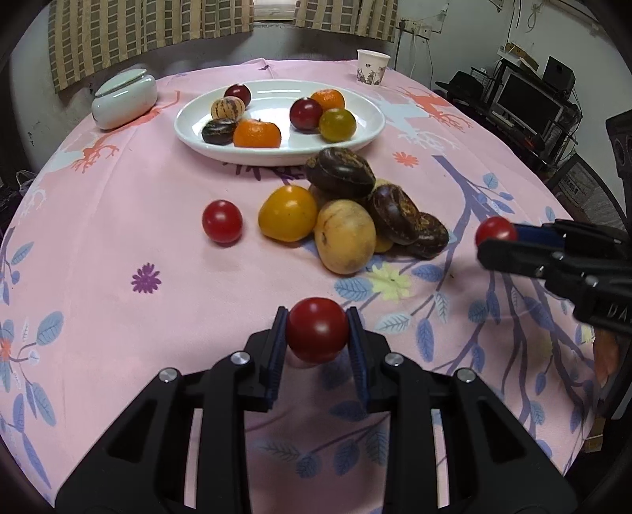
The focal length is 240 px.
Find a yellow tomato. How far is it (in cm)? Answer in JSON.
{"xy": [287, 214], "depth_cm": 15.2}
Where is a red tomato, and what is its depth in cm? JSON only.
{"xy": [318, 330], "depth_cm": 9.8}
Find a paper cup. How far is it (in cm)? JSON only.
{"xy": [372, 66], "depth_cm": 38.7}
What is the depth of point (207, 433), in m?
0.044
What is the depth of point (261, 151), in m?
0.177
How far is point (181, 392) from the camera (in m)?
0.060
